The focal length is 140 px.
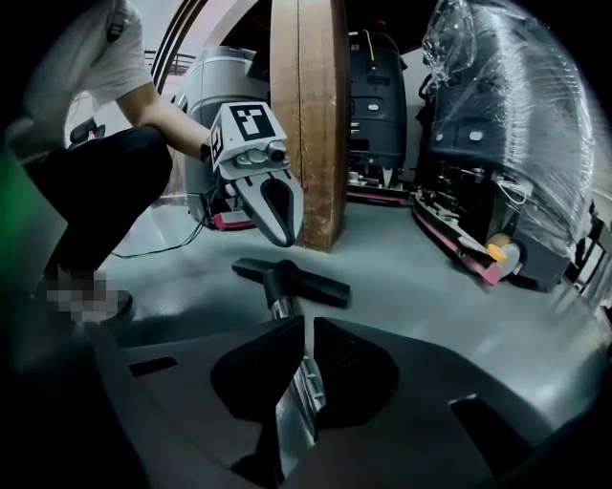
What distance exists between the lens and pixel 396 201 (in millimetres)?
735

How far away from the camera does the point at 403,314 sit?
0.744 ft

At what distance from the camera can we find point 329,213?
1.072 feet

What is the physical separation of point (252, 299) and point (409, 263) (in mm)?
401

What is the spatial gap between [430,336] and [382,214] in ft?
1.937

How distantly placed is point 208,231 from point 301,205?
499mm

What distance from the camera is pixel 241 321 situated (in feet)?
0.739

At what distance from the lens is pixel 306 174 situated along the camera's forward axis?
0.988 ft

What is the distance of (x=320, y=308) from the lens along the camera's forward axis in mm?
252

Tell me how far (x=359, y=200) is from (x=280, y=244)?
740 millimetres

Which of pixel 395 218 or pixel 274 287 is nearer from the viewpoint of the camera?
pixel 274 287

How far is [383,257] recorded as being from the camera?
37.1 centimetres

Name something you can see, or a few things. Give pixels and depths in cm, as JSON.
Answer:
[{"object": "shiny metal vacuum wand", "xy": [281, 307], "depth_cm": 20.8}, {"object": "black T-shaped floor nozzle", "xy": [303, 285], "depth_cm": 25.9}]

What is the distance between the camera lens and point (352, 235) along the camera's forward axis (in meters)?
0.470

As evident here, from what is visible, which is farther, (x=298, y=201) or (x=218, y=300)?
(x=218, y=300)

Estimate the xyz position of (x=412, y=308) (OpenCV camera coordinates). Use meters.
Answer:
(0.207, 0.122, 0.234)

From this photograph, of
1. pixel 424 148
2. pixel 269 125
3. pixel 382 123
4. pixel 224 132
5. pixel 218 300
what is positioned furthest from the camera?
pixel 424 148

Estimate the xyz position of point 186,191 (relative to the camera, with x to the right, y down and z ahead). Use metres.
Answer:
(-0.536, -0.247, 0.513)
